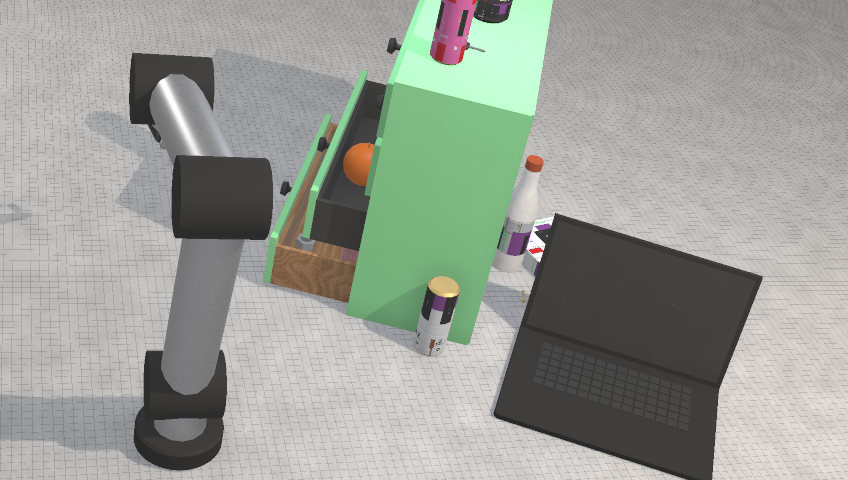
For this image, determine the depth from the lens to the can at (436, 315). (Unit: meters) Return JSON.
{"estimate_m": 2.04}
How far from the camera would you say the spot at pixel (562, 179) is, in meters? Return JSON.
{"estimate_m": 2.65}
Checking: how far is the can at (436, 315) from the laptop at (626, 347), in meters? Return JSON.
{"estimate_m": 0.36}
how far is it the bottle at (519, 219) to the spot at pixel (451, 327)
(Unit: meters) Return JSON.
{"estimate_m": 0.27}
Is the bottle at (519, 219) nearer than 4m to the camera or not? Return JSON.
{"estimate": true}
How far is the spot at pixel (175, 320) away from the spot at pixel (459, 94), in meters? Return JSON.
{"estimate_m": 0.56}
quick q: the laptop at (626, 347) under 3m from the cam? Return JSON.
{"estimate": true}
